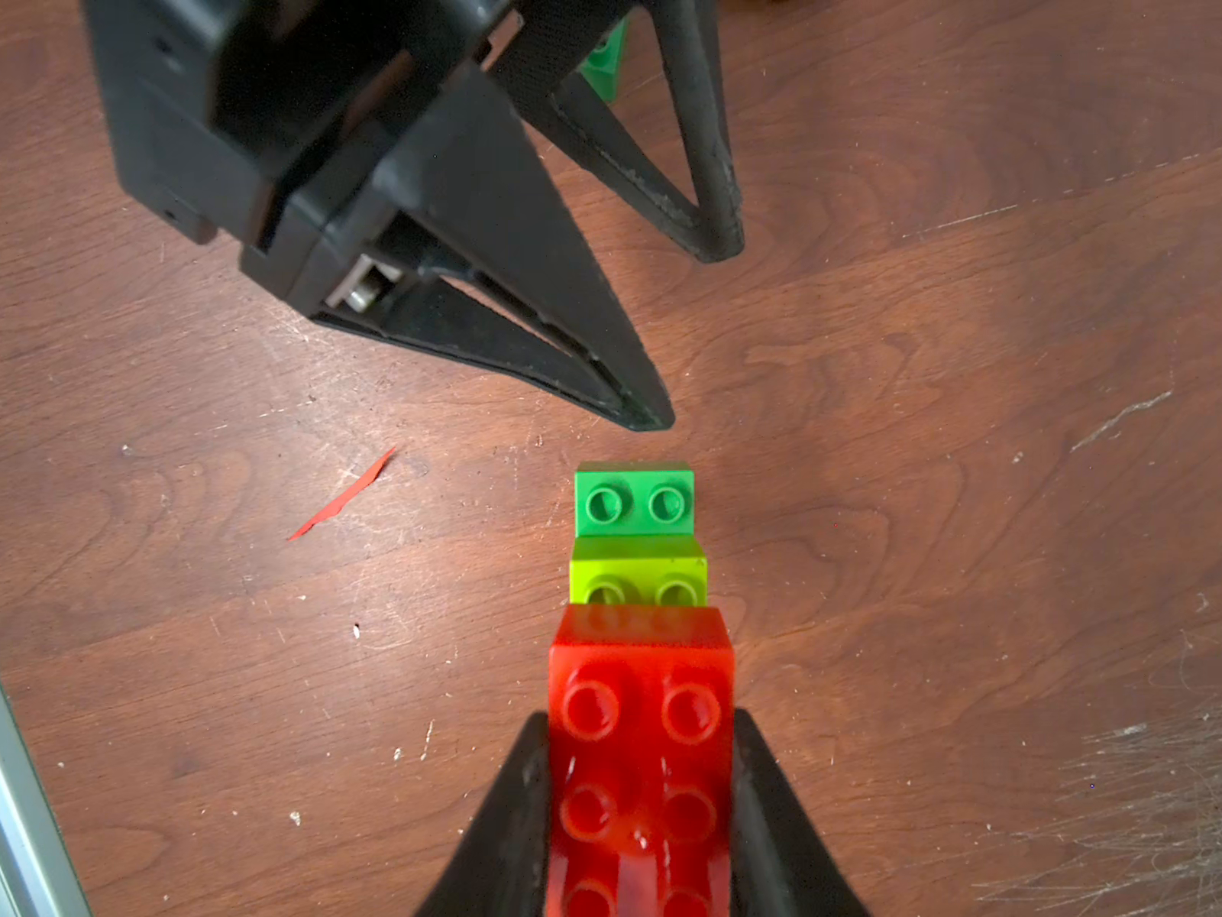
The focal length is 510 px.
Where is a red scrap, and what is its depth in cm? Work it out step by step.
Pixel: (363, 482)
Edge pixels: (301, 536), (389, 459)
Apparent size = √((389 - 301)² + (536 - 459)²) = 117 px
Actual size ≈ 5.1 cm
Depth = focal length × actual size / apparent size = 510 × 5.1 / 117 = 22.2 cm
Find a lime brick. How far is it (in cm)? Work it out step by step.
Pixel: (623, 571)
Edge pixels: (570, 570), (706, 570)
Apparent size = 706 - 570 = 136 px
Actual size ≈ 2.7 cm
Depth = focal length × actual size / apparent size = 510 × 2.7 / 136 = 10.1 cm
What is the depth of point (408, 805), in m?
0.246
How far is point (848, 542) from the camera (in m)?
0.240
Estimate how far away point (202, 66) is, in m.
0.062
